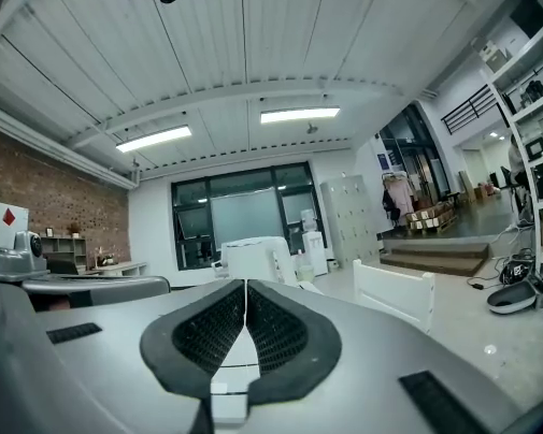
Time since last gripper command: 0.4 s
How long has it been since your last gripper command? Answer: It has been 0.4 s since my last gripper command.
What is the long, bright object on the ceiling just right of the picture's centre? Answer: It is a ceiling light.
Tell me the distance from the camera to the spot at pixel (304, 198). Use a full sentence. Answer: The image puts the spot at pixel (304, 198) at a depth of 3.95 m.
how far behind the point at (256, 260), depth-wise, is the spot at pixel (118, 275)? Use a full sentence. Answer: The camera's distance to the spot at pixel (118, 275) is greater than its distance to the point at (256, 260) by 1.62 m.
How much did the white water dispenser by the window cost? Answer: Can't tell from the photo.
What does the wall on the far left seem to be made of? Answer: Reddish-brown brick.
